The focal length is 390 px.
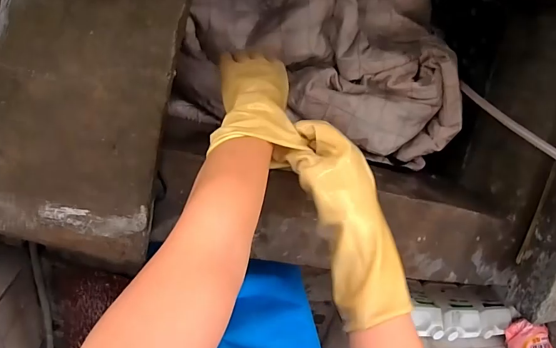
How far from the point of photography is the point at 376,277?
353 millimetres

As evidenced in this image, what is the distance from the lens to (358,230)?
370 mm

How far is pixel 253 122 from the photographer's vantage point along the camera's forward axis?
381 millimetres

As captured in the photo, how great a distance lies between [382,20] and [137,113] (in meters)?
0.475

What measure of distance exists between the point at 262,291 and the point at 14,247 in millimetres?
917

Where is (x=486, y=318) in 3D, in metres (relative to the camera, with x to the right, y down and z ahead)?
(0.791, 0.555, 1.246)

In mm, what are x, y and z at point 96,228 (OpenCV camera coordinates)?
(-217, 65, 422)

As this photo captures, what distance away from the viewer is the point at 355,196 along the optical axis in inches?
14.99

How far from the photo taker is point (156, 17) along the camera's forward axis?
382 millimetres

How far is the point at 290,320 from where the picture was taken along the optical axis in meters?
0.656

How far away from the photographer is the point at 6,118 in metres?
0.376

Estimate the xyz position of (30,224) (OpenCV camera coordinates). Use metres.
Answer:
(-0.307, 0.062, 0.403)

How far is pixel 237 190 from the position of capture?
0.970 ft

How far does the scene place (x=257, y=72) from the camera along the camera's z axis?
479 mm

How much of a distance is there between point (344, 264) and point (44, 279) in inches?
49.19
